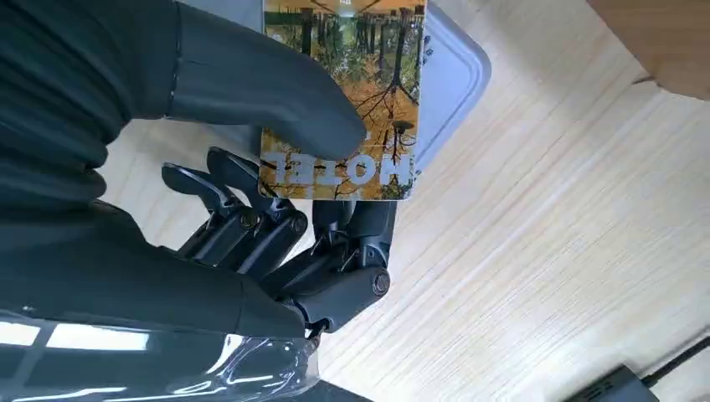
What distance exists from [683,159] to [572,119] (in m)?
0.08

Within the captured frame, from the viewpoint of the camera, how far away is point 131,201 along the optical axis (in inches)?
7.12

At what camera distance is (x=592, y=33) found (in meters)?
0.17

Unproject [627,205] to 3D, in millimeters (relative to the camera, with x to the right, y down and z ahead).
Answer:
(166, 1, 219)

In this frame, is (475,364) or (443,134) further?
(475,364)

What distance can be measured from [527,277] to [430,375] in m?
0.10

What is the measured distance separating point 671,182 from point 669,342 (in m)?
0.15

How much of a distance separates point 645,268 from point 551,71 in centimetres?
16.7

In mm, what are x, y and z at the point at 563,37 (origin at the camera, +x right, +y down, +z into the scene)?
(97, -77, 167)

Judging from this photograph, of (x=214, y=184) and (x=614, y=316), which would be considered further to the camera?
(x=614, y=316)

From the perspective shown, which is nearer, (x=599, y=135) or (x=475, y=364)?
(x=599, y=135)

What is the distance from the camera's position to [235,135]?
167mm

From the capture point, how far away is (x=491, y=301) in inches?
9.56

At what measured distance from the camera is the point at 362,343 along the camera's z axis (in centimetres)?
24.4

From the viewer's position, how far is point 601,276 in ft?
0.81

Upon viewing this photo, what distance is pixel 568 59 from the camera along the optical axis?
0.17 m

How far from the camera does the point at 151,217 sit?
0.611 feet

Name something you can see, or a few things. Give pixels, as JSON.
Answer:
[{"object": "card", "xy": [381, 92]}]
